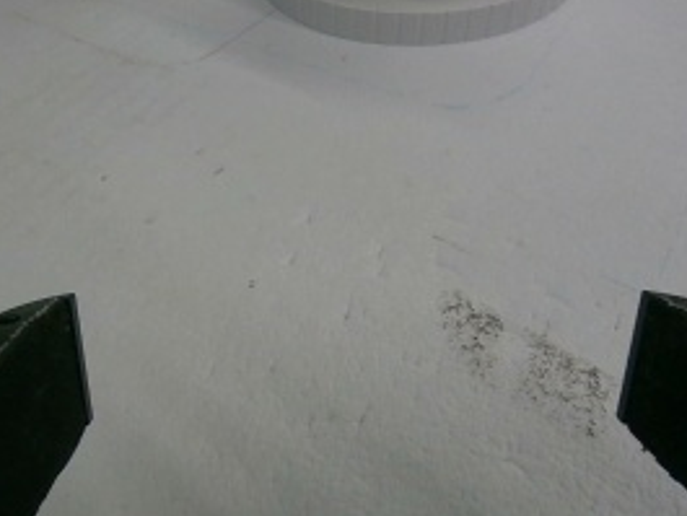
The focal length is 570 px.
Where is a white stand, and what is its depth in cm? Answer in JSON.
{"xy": [387, 14], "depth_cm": 24.8}
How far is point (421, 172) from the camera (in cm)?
20.4
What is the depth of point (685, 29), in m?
0.248
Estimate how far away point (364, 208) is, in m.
0.196
